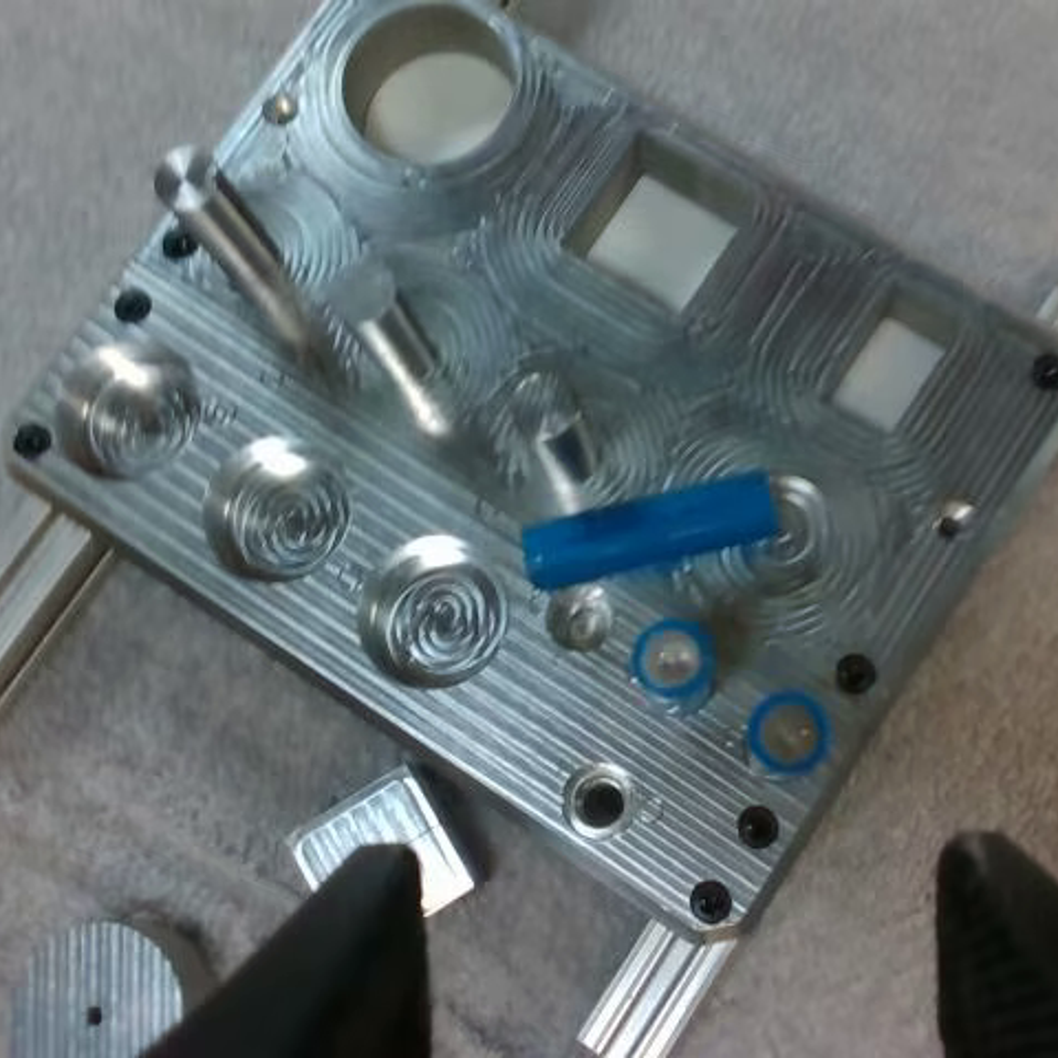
hey, in this photo is the round ribbed disc at pixel [100, 992] on the left or right side of the metal plate at pixel [697, 391]? left
In the image, is the round ribbed disc at pixel [100, 992] up or down from the metal plate at pixel [697, 391]? down
To land on the round ribbed disc at pixel [100, 992], should the blue cylinder at pixel [732, 512] move up or down on screen? down
